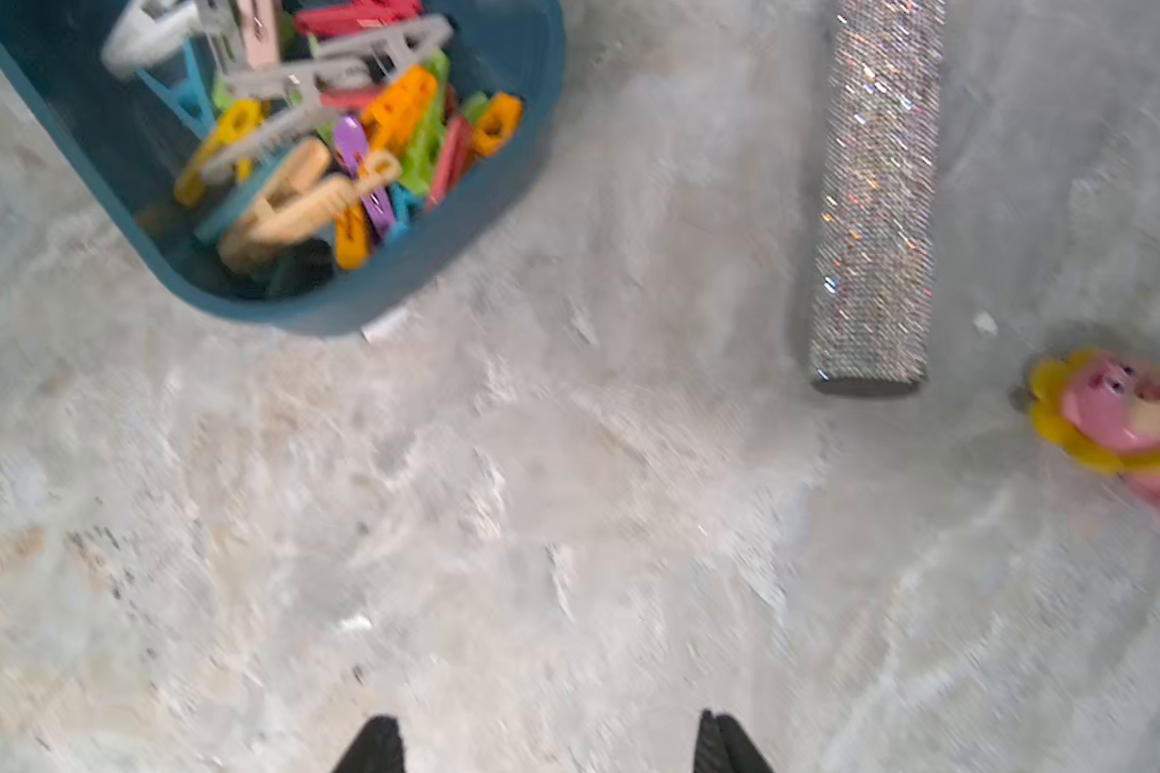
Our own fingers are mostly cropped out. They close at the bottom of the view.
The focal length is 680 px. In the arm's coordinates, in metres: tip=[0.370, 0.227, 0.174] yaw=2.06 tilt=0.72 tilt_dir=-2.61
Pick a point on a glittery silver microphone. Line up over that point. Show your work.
Glittery silver microphone: pixel (876, 116)
Going straight down, the gripper lands at: (545, 630)
Error right in the image ≈ 0.126 m
Error up in the image ≈ 0.179 m
Image right, in the arm's axes = (cos(yaw), sin(yaw)) = (cos(2.06), sin(2.06)) = (-0.470, 0.883)
Image up, in the arm's axes = (-sin(yaw), cos(yaw)) = (-0.883, -0.470)
Move = error right × image right + error up × image up = 0.126 × (-0.470, 0.883) + 0.179 × (-0.883, -0.470) = (-0.217, 0.027) m
New position = tip + move = (0.370, 0.227) + (-0.217, 0.027) = (0.153, 0.254) m
Length of the move = √((-0.217)² + 0.027²) = 0.219 m
Already lined up (within 0.02 m)? 0.219 ≥ 0.02, so no
